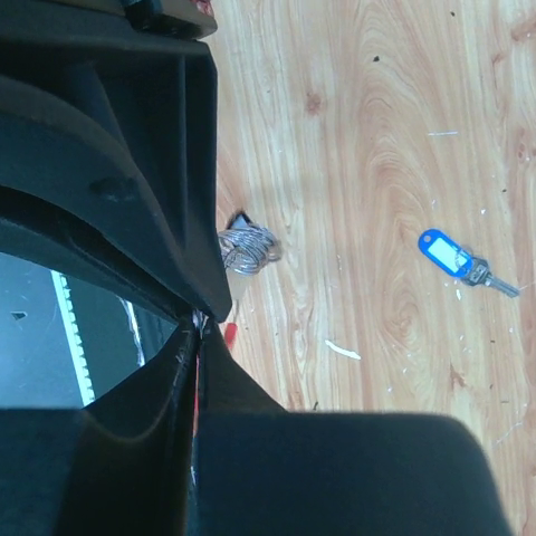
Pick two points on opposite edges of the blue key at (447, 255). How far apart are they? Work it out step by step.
Physical size ≈ 4.8 cm
Opposite edges: (422, 235), (469, 272)
Size in the image = √((469 - 422)² + (272 - 235)²) = 60 px
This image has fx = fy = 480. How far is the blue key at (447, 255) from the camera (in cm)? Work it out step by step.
Depth = focal length · physical size / size in the image = 480 · 4.8 / 60 = 38.4 cm
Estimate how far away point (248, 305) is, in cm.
41.9
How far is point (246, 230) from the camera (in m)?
0.404
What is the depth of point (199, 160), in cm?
14.1
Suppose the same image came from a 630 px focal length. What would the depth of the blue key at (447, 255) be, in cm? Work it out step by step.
Depth = focal length · physical size / size in the image = 630 · 4.8 / 60 = 50.4 cm
